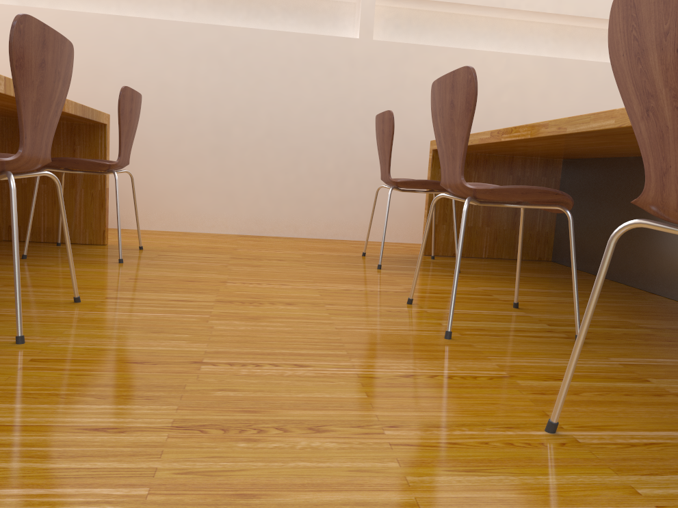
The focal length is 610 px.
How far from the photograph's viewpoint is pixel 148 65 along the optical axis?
348 cm

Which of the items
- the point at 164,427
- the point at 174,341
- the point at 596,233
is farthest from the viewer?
the point at 596,233

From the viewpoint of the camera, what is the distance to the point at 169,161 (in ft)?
11.7

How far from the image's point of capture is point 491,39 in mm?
3926

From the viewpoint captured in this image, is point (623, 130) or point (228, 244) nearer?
point (623, 130)

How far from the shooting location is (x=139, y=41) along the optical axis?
11.3ft

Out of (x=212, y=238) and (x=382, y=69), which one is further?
(x=382, y=69)

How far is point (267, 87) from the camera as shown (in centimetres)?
358

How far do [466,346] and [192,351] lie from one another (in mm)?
657

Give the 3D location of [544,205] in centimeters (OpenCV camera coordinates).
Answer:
(56, -13, 166)

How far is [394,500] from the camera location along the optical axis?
0.76 metres

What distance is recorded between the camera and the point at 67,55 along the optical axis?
1501mm

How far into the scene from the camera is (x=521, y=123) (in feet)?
12.5

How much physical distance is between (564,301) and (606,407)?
1097mm

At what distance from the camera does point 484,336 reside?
5.24 ft

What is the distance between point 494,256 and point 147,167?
205cm

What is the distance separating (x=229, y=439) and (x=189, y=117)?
2.95 meters

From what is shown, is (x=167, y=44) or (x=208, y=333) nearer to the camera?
(x=208, y=333)

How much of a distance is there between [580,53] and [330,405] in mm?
3726

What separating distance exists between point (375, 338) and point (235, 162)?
235 centimetres

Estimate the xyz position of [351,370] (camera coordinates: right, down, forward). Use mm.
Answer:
(25, 241, 1248)

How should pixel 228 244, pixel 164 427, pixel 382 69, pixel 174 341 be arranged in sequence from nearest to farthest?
pixel 164 427 < pixel 174 341 < pixel 228 244 < pixel 382 69

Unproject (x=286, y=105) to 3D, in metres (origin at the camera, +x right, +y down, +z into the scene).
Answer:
(-0.31, -0.88, 3.61)
